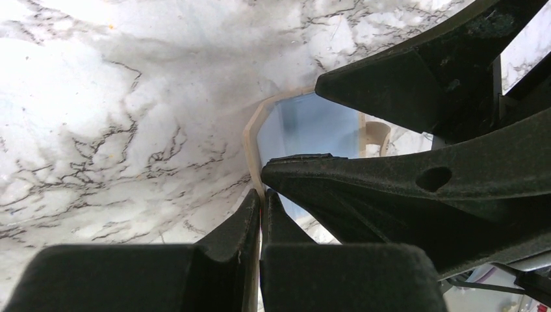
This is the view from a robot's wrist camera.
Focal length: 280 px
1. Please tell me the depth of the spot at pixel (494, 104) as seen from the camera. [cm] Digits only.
11.9
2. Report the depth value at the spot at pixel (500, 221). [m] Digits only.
0.075
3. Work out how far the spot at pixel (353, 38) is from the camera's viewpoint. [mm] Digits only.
216
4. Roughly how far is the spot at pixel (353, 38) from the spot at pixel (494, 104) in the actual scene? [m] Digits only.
0.124
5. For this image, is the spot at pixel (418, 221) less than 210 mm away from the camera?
Yes.
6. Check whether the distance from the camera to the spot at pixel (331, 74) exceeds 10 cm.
Yes.
